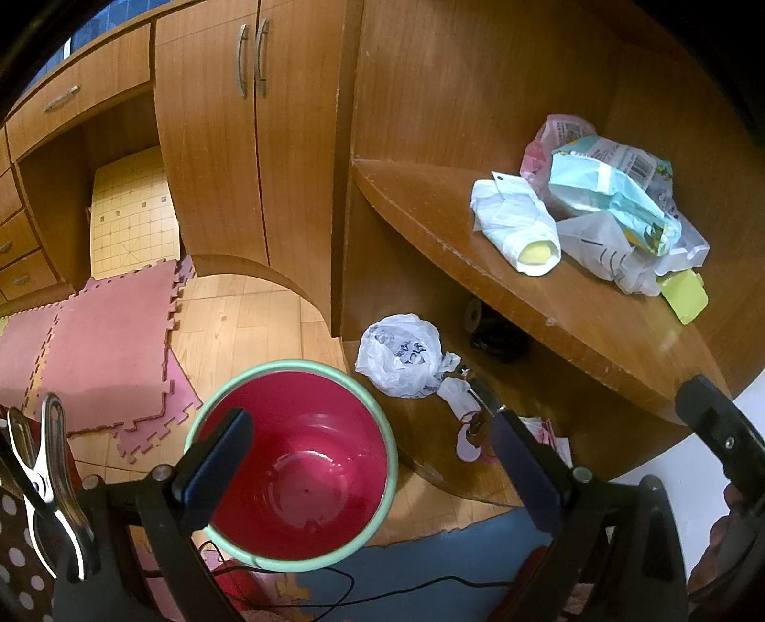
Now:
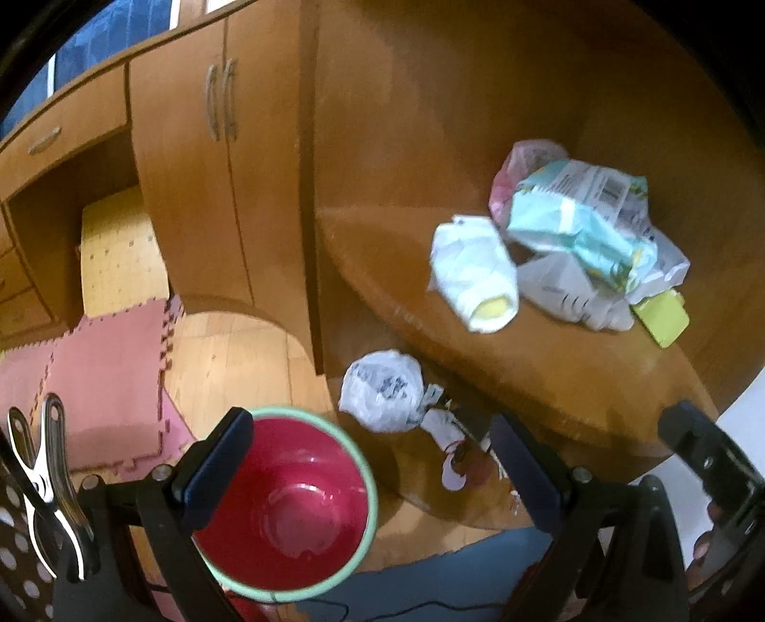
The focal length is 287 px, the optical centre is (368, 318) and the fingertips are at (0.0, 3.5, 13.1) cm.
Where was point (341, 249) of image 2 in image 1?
[381, 191]
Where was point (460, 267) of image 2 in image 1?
[503, 214]
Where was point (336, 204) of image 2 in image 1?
[373, 156]
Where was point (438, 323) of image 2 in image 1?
[486, 261]
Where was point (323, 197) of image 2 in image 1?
[359, 148]
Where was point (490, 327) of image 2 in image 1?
[536, 271]
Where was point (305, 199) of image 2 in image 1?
[340, 149]
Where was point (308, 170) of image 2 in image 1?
[345, 121]
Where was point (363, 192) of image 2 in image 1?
[400, 147]
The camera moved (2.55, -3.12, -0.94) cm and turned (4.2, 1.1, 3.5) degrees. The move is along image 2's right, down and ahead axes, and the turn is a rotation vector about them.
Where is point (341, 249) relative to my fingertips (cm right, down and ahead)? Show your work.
In image 1: (381, 191)
Lens distortion: too large to triangulate
Estimated depth ≈ 25.7 cm
Right of the camera = (x - centre x) · depth / focal length = (341 - 368) · 25.7 / 287 = -2.4 cm
Down from the camera = (y - centre y) · depth / focal length = (249 - 318) · 25.7 / 287 = -6.2 cm
From the fingertips = (right, down, depth) - fingertips = (-2.4, -6.2, 25.7) - (0.0, 3.5, 13.1) = (-2.4, -9.7, 12.6) cm
Would the fingertips close on that exact spot? no
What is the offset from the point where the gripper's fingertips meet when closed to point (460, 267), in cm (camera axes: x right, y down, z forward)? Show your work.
In image 1: (503, 214)
Lens distortion: too large to triangulate
Estimated depth ≈ 20.2 cm
Right of the camera ≈ 6.8 cm
Down from the camera ≈ -3.8 cm
From the fingertips = (right, down, depth) - fingertips = (6.8, -3.8, 20.2) - (0.0, 3.5, 13.1) = (6.8, -7.3, 7.1) cm
Would the fingertips close on that exact spot? no
